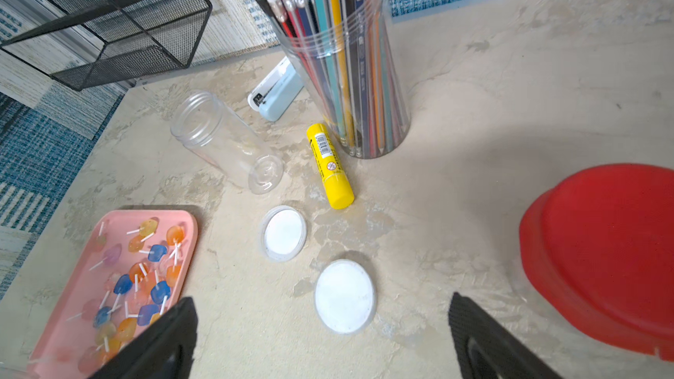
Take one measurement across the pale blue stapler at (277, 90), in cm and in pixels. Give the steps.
Real size ≈ 5.4 cm
Edge pixels: (264, 78), (291, 103)
Size in pixels = √((291 - 264)² + (103 - 78)²) = 37 px
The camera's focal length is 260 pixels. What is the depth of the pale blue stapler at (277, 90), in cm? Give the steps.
Distance = focal length · real size / size in pixels = 260 · 5.4 / 37 = 37.9 cm
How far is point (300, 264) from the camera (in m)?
0.264
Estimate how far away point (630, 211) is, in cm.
10.9
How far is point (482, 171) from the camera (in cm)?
23.5
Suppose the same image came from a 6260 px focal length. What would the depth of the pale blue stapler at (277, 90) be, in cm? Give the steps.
Distance = focal length · real size / size in pixels = 6260 · 5.4 / 37 = 913.6 cm
